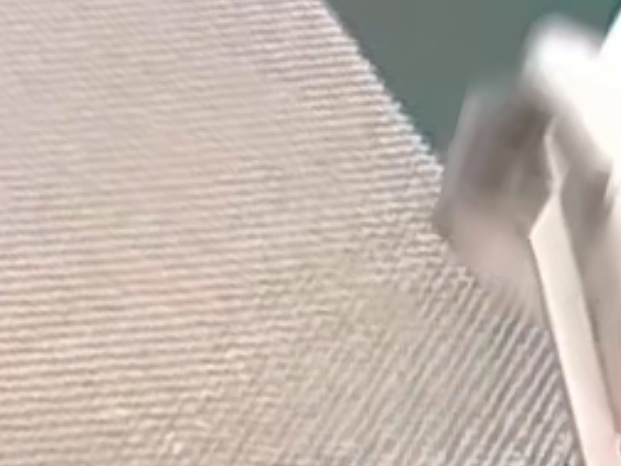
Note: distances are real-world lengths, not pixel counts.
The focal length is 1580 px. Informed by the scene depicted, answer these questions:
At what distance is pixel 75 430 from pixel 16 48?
16.5cm

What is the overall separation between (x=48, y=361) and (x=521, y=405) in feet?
0.513

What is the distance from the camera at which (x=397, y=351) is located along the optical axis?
52.1cm

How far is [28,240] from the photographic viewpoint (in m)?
0.562

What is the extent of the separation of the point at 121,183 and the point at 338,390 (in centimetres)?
11.5

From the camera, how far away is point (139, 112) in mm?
587

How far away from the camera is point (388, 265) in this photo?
536 millimetres

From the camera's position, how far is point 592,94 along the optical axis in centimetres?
42.2

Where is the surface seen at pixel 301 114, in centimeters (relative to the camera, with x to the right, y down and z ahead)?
(-0.3, -4.2, 57.1)

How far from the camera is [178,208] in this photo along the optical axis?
56.1cm

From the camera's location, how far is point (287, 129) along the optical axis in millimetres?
569

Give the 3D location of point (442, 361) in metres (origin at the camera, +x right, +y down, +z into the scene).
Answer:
(0.043, 0.042, 0.517)

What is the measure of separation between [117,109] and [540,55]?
206mm

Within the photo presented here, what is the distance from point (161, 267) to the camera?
1.797 feet

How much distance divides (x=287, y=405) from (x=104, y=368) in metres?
0.061

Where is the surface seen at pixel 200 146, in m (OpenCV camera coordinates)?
(-0.039, -0.031, 0.574)

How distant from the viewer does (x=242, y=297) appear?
536 millimetres
